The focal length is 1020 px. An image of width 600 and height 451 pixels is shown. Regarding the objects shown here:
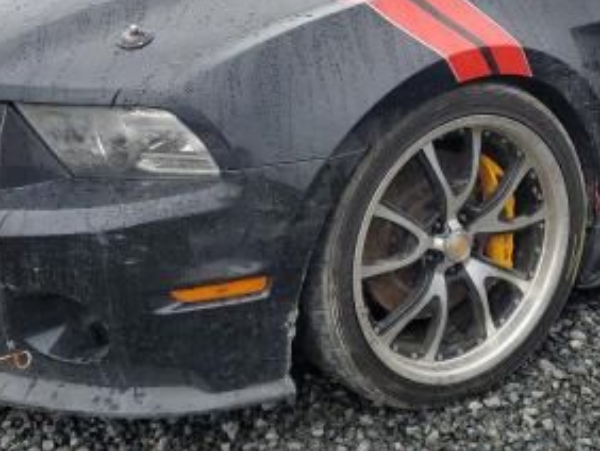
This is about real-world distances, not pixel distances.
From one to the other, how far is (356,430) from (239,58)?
83 centimetres

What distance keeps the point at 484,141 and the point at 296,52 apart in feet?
1.82

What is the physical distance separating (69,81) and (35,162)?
16 cm

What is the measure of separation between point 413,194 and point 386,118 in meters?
0.28

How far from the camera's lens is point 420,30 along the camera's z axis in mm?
1989

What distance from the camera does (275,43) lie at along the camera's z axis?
1.89 metres

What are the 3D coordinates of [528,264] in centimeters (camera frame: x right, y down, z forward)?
(54, 9, 237)

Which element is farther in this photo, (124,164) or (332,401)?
(332,401)

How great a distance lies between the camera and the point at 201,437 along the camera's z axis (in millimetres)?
2197

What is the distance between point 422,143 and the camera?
6.73ft

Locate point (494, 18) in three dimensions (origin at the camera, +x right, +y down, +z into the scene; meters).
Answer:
(0.40, -0.43, 2.09)

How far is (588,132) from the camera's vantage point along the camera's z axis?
7.42 ft

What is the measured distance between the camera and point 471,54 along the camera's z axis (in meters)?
2.02

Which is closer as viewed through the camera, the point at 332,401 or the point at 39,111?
the point at 39,111

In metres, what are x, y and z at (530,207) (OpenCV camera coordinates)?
(0.54, -0.04, 2.33)

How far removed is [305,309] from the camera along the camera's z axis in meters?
2.03

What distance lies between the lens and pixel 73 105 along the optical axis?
1.88 meters

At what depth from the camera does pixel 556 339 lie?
2.51 m

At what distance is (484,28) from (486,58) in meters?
0.07

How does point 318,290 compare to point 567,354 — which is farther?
point 567,354

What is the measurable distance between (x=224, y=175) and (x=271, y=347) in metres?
0.36
